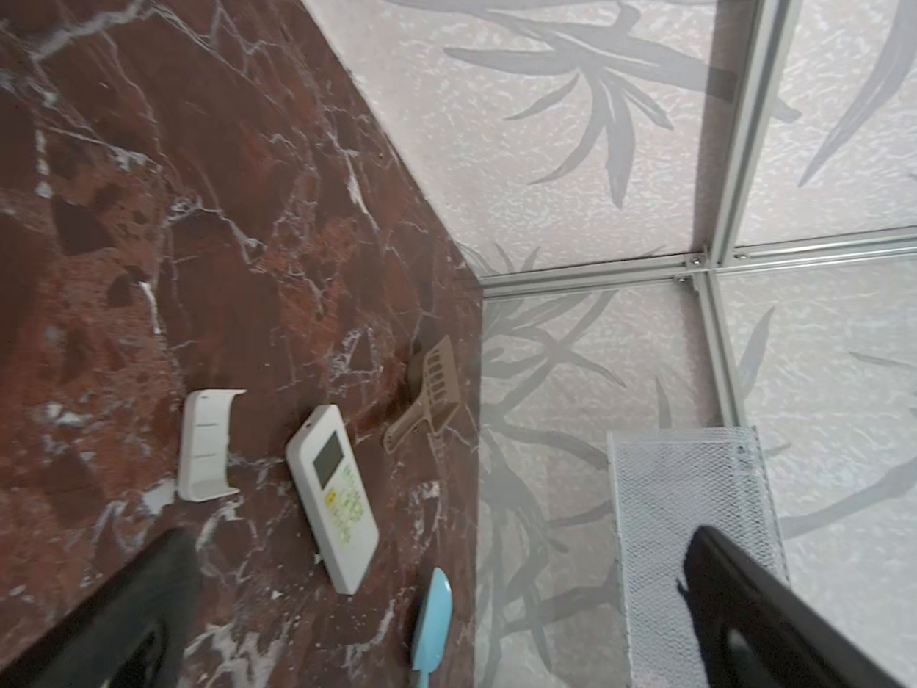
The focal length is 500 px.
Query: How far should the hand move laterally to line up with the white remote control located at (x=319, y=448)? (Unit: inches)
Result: 3.4 inches left
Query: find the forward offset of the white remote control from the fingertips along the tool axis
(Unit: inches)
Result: 8.2 inches
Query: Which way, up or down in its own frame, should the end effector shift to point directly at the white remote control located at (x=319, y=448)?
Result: down
